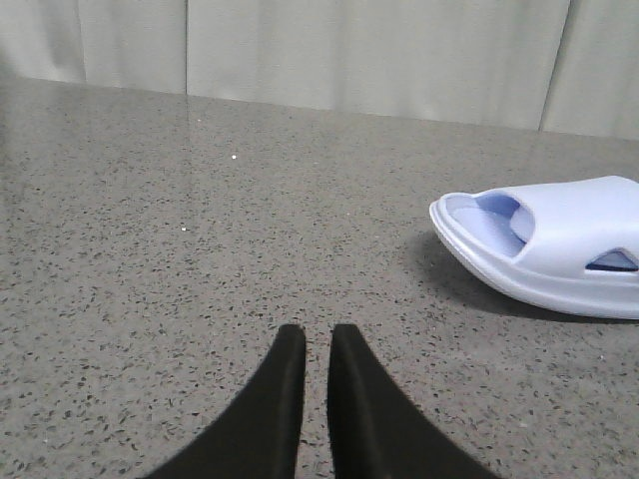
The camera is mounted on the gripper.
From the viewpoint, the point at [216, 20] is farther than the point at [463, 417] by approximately 36.0 cm.
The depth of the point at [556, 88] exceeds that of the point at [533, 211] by 32.9 cm.
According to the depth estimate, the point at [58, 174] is 36.7 cm from the camera.
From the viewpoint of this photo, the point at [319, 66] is 59.1 cm away.
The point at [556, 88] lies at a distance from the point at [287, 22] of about 33.3 cm.
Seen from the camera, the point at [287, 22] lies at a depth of 56.5 cm.
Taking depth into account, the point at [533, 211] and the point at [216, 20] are 43.3 cm apart.
